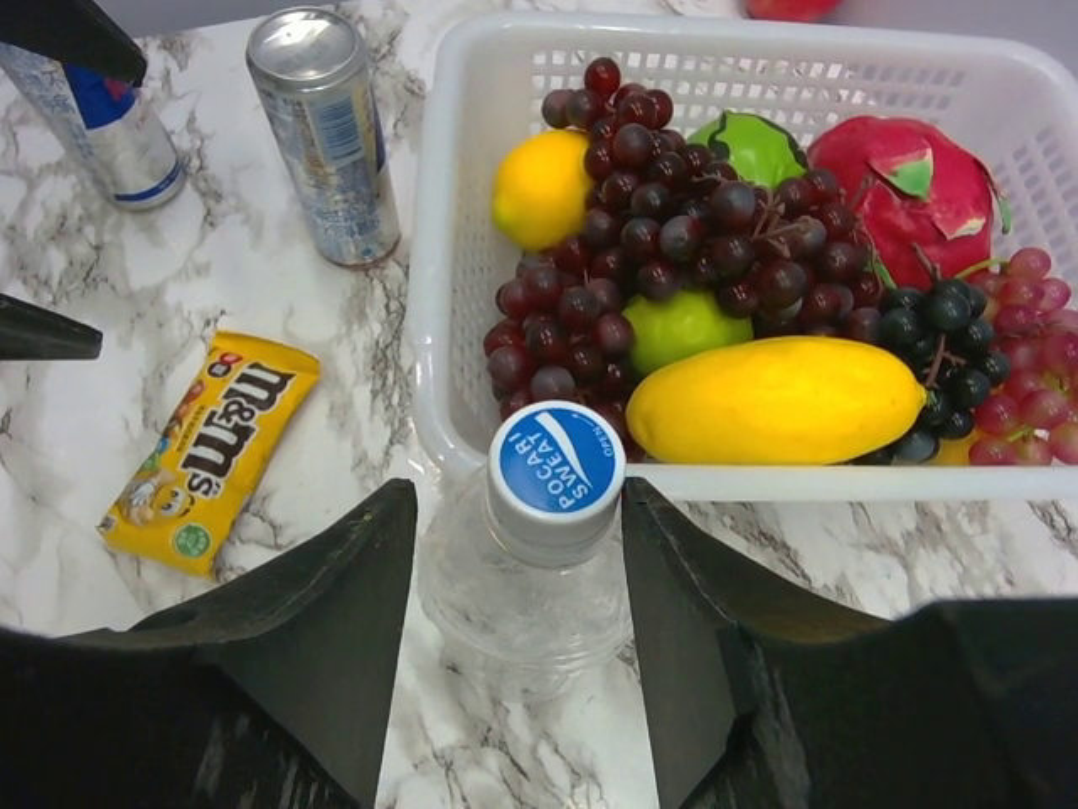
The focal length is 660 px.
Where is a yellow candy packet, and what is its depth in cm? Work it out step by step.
Position in the image: (174, 514)
Edges: (150, 557), (268, 341)
Size in the image = √((268 − 150)² + (557 − 341)²) = 246 px
Physical size ≈ 12.3 cm
Distance = focal length × physical size / size in the image = 660 × 12.3 / 246 = 33.0 cm
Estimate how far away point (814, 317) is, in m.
0.31
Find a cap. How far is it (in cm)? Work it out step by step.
Position in the image: (556, 467)
Edges: (557, 401), (557, 565)
Size in the image = 565 − 401 = 164 px
Physical size ≈ 3.5 cm
Distance = focal length × physical size / size in the image = 660 × 3.5 / 164 = 14.1 cm
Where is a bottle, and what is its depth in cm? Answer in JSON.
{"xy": [517, 535], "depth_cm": 13.7}
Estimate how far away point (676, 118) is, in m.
0.39
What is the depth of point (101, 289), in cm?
38.4
